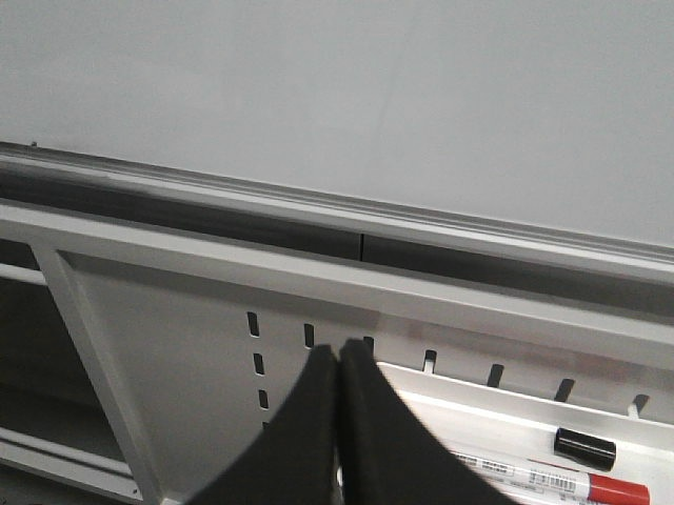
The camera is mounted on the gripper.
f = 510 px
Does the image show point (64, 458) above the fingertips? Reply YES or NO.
NO.
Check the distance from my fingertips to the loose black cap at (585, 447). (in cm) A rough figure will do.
Estimated at 26 cm.
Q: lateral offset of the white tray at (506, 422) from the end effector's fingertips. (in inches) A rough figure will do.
4 in right, approximately.
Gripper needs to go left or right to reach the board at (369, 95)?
It's right for the board at (369, 95).
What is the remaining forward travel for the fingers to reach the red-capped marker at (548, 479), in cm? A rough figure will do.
Close to 13 cm.
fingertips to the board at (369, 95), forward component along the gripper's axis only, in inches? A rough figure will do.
Still 6 in.
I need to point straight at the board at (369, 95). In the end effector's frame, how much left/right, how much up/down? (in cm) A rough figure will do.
You'd move 1 cm right and 5 cm up.
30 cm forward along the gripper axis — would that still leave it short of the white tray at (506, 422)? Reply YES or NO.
NO
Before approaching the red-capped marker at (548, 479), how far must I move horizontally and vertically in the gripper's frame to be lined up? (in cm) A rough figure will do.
Shift 12 cm right and 16 cm down.
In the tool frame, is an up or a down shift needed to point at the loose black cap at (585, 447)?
Move down.
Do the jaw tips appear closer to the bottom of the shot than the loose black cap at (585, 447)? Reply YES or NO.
NO.
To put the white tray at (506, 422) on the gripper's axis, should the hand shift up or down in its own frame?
Move down.
